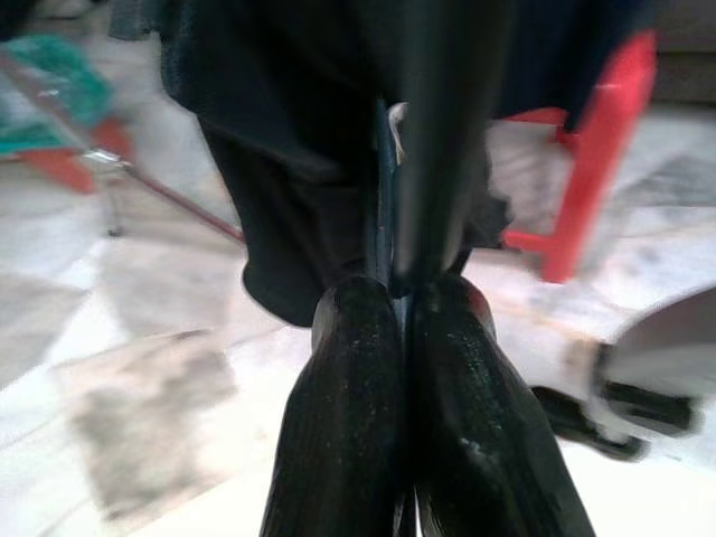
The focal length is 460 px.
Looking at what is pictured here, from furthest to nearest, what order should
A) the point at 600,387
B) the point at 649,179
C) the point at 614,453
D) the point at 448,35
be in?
the point at 649,179 → the point at 614,453 → the point at 600,387 → the point at 448,35

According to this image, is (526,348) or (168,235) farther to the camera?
(168,235)

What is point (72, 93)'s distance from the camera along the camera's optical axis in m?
0.872

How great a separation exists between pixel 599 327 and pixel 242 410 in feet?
2.158

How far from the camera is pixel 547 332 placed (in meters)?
0.818

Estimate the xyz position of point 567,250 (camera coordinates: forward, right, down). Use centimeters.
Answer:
(76.6, 34.8, -3.3)

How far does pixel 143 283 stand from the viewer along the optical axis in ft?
2.975

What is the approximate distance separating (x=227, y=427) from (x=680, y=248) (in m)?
0.911

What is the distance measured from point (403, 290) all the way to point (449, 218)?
16mm

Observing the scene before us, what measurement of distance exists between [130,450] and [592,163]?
0.869 m

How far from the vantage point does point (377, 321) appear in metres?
0.070

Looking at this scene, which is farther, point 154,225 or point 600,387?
point 154,225

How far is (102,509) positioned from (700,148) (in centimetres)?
134.2

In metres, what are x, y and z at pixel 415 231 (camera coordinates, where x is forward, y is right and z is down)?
(0.073, 0.008, -0.006)

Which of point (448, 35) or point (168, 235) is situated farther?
point (168, 235)

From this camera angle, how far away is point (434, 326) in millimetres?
69

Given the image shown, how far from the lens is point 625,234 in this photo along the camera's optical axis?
2.915ft

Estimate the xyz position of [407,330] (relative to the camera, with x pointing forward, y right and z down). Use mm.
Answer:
(75, 7, 10)

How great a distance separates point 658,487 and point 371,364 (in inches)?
31.77

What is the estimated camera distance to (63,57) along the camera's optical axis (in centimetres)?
91.4

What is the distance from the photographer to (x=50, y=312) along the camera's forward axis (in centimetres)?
89.8

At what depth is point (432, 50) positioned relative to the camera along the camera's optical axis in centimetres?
6.7

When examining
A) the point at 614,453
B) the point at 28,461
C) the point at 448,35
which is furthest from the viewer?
the point at 28,461
